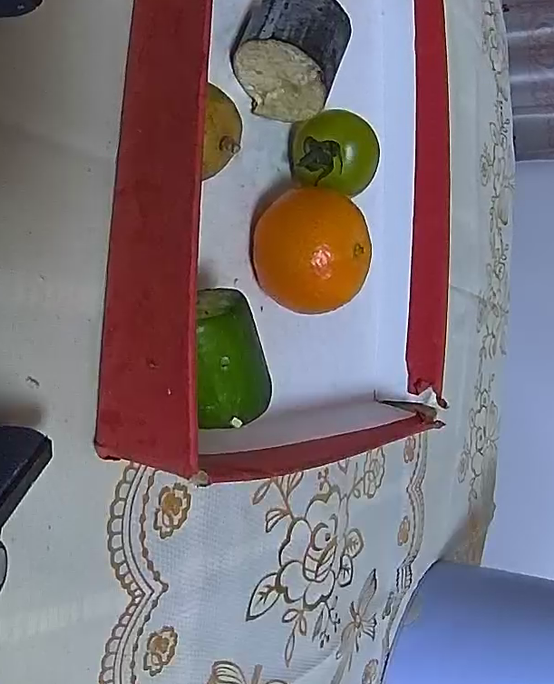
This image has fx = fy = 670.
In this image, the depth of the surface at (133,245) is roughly 17 cm.
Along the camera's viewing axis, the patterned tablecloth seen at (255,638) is 26 cm out.
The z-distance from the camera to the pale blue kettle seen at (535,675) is 39 cm.
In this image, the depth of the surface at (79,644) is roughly 18 cm.
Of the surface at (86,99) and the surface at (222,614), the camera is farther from the surface at (222,614).
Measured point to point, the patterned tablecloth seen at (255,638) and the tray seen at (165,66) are 22 cm apart.
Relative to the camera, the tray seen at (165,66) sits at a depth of 16 cm.
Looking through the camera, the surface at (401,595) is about 42 cm away.
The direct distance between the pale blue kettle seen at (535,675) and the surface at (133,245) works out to 39 cm.
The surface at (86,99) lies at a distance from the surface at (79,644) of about 15 cm.
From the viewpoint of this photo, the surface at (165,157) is 16 cm away.
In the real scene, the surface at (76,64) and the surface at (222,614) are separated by 19 cm, point to point.
